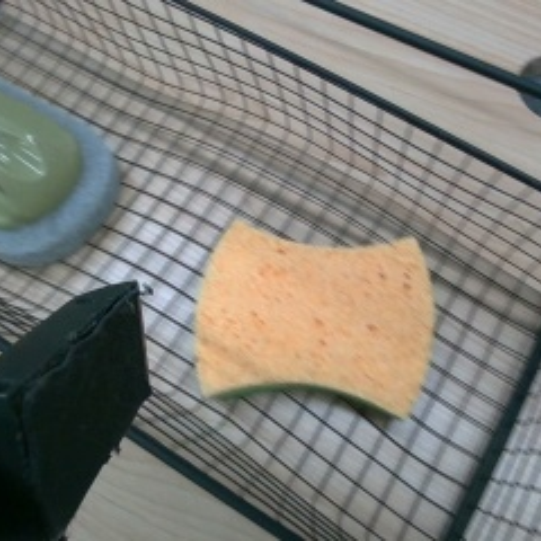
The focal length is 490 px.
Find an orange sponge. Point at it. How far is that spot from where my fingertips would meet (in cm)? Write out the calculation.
Where the fingertips would meet: at (358, 298), depth ≈ 11.2 cm
Orange sponge: at (316, 316), depth ≈ 22.1 cm
Forward = object depth − fingertip depth = 22.1 − 11.2 = 10.9 cm
Right of the fingertips ≈ -1.0 cm
Down from the fingertips ≈ 1.4 cm
Total distance = √(forward² + right² + down²) = √(10.9² + (-1.0)² + 1.4²) = 11.0 cm
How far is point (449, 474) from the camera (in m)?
0.211
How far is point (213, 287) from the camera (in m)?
0.226
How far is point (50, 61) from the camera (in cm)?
28.7
